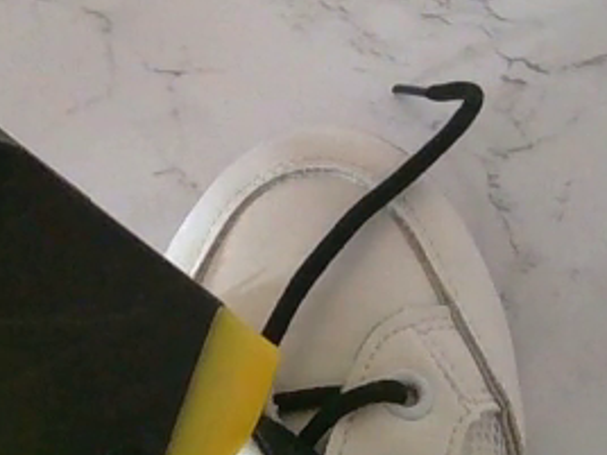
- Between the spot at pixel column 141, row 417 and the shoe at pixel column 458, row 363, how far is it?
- Approximately 77 millimetres
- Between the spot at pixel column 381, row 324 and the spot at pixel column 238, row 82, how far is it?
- Approximately 129 millimetres
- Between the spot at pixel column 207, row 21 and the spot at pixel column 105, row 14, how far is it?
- Approximately 40 millimetres
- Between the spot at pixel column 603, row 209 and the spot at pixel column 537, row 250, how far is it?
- Approximately 19 millimetres
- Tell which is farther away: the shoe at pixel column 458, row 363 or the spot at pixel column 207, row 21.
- The spot at pixel column 207, row 21
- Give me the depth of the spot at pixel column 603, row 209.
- Approximately 235 millimetres
